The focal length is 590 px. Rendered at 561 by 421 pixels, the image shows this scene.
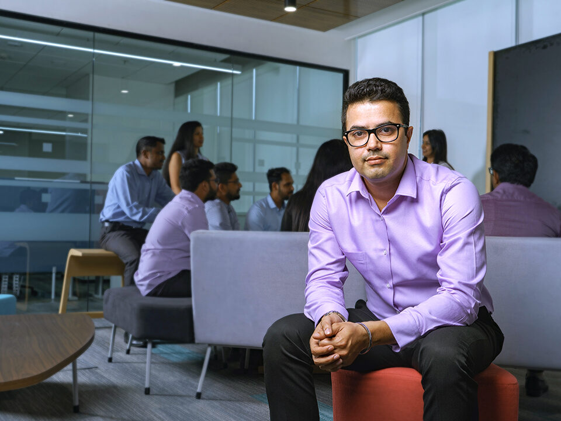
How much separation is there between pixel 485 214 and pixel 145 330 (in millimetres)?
1778

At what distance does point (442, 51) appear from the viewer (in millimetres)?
5559

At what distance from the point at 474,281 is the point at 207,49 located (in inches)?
184

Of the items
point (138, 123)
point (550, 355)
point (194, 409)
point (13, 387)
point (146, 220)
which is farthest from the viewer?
point (138, 123)

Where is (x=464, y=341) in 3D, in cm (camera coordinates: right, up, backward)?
(45, -32, -143)

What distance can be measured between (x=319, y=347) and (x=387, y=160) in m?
0.56

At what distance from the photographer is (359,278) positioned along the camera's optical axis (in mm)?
2459

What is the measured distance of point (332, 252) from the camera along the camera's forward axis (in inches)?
69.6

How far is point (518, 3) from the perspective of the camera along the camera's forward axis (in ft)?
15.8

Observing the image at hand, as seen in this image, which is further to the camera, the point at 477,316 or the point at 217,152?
the point at 217,152

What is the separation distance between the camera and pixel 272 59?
6039 mm

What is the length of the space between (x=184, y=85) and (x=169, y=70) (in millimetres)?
195

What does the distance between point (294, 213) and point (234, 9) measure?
3322 mm

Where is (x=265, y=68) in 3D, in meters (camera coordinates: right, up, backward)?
(-0.16, 1.46, -6.02)

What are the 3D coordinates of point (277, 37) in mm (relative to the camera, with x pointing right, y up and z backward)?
(-27, 1786, -6047)

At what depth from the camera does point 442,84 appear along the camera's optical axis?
18.2 ft

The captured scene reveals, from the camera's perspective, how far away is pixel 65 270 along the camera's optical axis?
16.0ft

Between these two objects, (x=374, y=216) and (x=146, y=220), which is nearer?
(x=374, y=216)

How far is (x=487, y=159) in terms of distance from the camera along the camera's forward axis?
4832 mm

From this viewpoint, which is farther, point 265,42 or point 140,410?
point 265,42

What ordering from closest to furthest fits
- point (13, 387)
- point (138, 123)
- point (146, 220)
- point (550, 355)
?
point (13, 387), point (550, 355), point (146, 220), point (138, 123)

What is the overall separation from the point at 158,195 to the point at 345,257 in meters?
3.36

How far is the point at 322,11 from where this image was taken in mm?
5602
